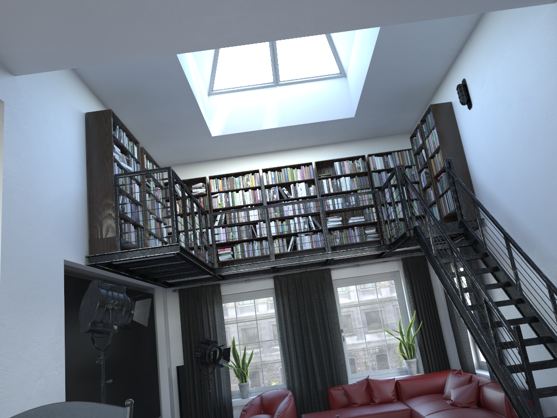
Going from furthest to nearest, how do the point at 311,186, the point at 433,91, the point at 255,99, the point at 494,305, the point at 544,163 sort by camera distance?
the point at 311,186 → the point at 255,99 → the point at 433,91 → the point at 544,163 → the point at 494,305

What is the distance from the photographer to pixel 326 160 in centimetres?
809

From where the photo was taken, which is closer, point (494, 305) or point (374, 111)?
point (494, 305)

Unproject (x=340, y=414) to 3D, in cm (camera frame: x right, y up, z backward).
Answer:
(83, -299, -642)

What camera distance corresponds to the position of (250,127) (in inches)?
294

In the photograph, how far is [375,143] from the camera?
8449 millimetres

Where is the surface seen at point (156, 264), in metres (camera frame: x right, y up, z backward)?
(-1.38, -0.85, -5.48)

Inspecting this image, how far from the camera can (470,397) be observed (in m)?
5.77

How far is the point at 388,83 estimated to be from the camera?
651 centimetres

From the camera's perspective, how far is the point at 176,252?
483 cm

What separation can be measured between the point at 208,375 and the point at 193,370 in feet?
2.08

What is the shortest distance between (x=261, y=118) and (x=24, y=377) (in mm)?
4960

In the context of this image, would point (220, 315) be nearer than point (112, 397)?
No

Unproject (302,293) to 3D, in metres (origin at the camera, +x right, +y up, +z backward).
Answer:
(0.38, -1.66, -7.70)

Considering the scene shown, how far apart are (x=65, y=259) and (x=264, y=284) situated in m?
3.95

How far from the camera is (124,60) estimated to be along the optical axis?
396cm

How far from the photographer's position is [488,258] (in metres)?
5.28

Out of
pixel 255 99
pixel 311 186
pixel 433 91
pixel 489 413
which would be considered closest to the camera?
pixel 489 413

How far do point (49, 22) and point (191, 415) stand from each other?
5.98 metres

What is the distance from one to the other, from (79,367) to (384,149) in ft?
19.2

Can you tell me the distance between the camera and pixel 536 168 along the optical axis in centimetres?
461

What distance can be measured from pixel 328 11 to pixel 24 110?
263 centimetres

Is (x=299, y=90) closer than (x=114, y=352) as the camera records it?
No
